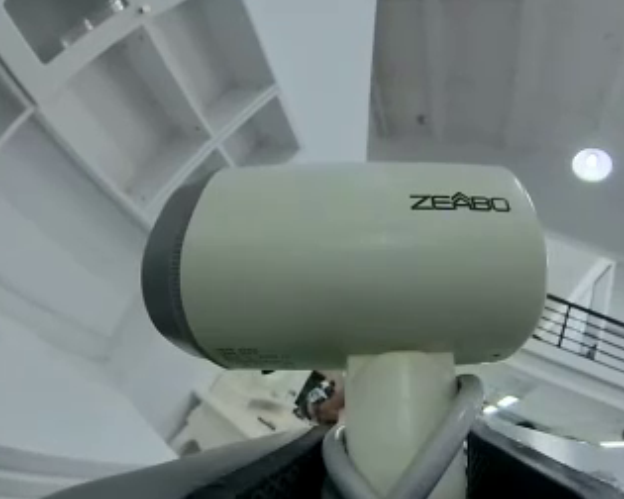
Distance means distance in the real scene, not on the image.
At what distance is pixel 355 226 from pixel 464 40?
16.881 feet

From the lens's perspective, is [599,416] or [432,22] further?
[432,22]

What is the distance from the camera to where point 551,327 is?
337.8 centimetres

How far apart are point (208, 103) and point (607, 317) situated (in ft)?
16.934

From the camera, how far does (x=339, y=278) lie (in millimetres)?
76

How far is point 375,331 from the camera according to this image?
0.076m

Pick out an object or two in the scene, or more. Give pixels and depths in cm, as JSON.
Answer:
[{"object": "hair dryer", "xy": [349, 262], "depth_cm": 7.6}]

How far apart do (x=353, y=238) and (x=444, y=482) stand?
7.2 cm

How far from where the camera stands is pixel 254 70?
1069mm

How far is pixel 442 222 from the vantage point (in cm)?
7.3

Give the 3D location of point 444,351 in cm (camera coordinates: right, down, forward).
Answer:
(3.7, 2.9, 7.6)

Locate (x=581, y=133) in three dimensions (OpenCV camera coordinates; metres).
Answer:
(3.867, -1.906, 3.234)

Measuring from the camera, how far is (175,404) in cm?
142.2

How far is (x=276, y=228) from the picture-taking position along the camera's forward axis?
0.271 ft

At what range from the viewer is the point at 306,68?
1.425 metres

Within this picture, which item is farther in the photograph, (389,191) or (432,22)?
(432,22)

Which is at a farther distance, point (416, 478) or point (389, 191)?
point (389, 191)

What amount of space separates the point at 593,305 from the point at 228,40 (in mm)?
5555
